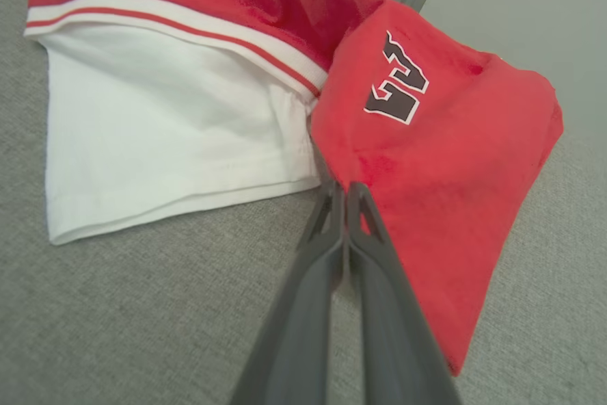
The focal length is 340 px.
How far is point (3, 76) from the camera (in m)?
0.159
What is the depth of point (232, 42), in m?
0.165
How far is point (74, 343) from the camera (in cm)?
11.7
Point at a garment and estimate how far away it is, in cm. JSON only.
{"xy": [212, 32], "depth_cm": 16.5}
